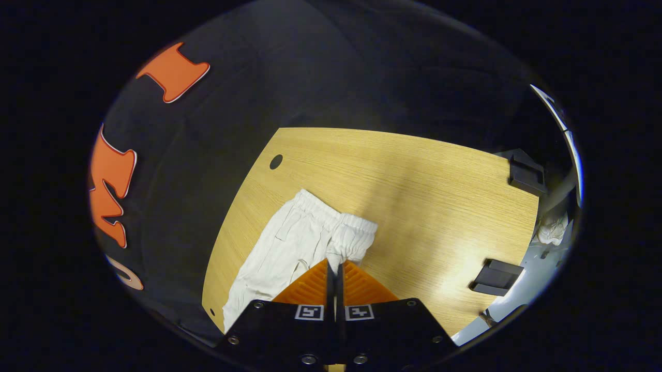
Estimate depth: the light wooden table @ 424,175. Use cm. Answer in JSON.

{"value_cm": 23.7}

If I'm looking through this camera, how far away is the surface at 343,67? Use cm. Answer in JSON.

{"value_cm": 45.5}

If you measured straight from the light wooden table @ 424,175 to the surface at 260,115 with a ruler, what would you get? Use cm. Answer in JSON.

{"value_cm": 56.9}

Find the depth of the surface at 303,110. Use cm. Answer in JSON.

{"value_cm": 58.9}

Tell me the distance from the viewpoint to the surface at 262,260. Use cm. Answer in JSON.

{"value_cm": 31.8}

